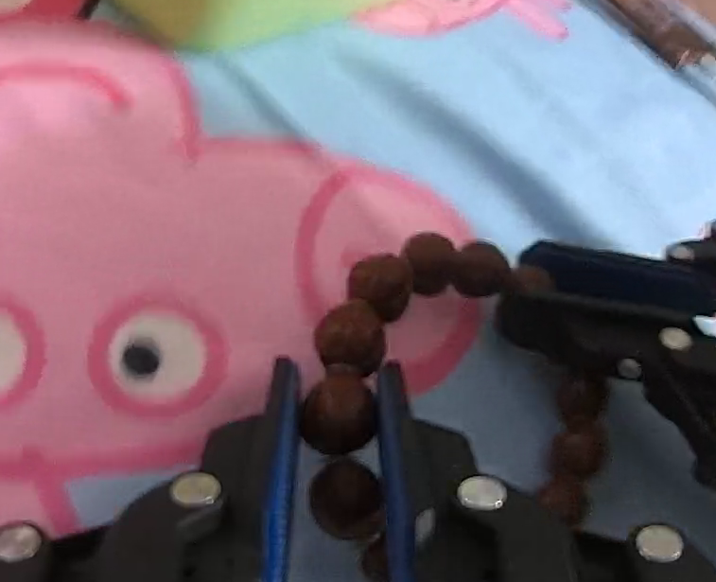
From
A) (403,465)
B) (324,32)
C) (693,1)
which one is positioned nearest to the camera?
(403,465)

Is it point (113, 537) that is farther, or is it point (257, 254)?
point (257, 254)

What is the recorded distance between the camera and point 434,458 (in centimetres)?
9.0

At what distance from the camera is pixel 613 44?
29.2 cm

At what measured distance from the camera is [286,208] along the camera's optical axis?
16.8cm

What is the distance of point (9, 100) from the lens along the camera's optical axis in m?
0.16

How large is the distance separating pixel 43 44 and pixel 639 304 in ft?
0.71

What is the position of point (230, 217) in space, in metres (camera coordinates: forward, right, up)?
(0.162, -0.036, 0.021)

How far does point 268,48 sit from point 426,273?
4.68 inches

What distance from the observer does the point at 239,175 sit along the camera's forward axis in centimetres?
17.1

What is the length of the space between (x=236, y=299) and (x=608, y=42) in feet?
0.88

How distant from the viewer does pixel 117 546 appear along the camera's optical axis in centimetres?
6.4

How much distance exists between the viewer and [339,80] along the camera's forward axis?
0.21 meters

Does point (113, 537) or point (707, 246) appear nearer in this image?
point (113, 537)

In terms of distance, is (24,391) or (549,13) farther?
(549,13)

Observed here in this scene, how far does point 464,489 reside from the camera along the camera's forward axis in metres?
0.08

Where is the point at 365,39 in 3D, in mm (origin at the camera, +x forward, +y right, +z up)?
(226, 4, 104)

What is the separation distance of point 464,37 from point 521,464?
0.630 ft

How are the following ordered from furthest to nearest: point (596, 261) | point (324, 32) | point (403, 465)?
point (324, 32)
point (596, 261)
point (403, 465)

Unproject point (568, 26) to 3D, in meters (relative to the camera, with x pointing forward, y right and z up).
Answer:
(0.288, 0.120, 0.146)

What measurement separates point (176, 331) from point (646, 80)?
0.911 ft

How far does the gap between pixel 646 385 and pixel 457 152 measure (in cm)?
11.0

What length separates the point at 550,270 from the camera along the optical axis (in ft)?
0.50
